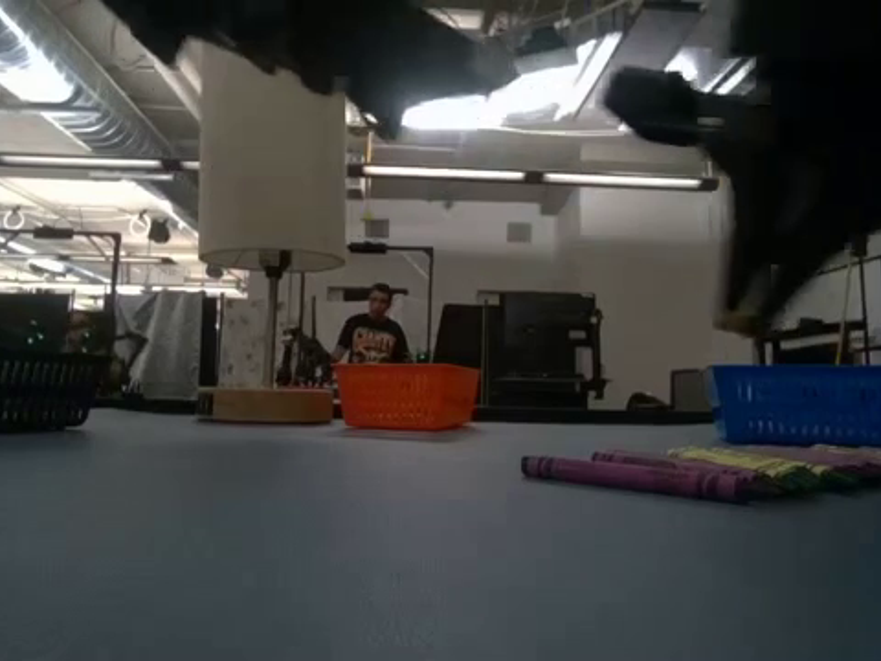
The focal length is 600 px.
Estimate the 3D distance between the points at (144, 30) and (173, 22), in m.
0.02
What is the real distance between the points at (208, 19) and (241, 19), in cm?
2.7
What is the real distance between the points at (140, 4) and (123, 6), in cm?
3.6
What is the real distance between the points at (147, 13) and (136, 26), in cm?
1.0
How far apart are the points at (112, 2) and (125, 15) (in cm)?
1.3
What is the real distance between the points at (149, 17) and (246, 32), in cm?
7.4
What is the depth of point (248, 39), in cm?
33.2
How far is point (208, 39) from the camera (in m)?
0.36
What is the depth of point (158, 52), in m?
0.37
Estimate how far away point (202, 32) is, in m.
0.35
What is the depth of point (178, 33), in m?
0.38
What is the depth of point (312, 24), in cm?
27.9
